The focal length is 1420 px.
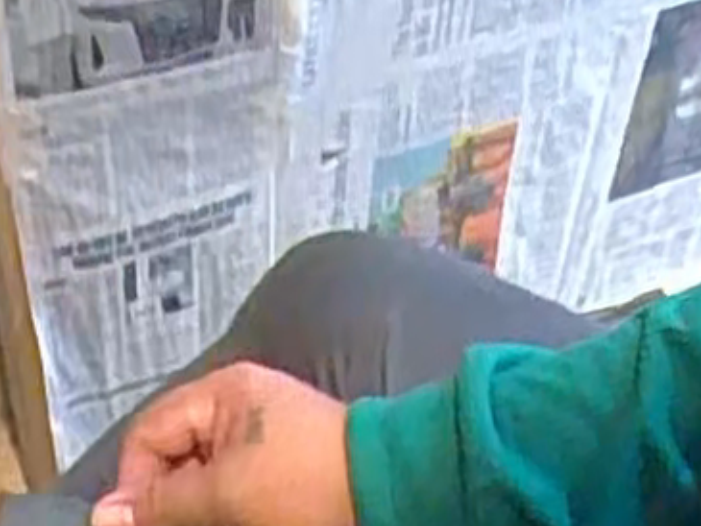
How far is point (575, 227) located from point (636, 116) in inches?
3.75

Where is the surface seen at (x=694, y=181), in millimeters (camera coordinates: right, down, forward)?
(258, -61, 1060)

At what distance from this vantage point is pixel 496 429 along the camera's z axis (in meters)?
0.51

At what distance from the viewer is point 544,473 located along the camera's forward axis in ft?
1.60

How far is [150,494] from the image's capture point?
54.1cm

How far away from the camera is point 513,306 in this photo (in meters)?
0.63

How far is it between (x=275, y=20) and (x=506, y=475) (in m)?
0.34

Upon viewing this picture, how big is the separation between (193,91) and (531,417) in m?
0.33

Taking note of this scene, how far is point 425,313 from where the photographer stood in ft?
2.05

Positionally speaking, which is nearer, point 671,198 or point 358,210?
point 358,210

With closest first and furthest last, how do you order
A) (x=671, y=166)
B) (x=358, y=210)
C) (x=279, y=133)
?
1. (x=279, y=133)
2. (x=358, y=210)
3. (x=671, y=166)

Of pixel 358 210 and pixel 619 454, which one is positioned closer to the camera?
pixel 619 454

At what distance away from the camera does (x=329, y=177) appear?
2.842 ft

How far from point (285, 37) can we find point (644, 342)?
1.099ft

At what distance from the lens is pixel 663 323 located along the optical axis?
50.7 cm

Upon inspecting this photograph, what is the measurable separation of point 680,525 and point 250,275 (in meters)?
0.46

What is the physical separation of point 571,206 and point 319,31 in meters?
0.29

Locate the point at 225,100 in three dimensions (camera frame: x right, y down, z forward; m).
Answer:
(-0.068, -0.089, 0.784)

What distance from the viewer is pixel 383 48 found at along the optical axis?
0.81 meters

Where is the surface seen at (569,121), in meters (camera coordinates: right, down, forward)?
(0.146, -0.094, 0.942)

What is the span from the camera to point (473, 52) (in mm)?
852

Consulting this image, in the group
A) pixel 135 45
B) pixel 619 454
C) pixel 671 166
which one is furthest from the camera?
pixel 671 166

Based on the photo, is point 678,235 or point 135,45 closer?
point 135,45
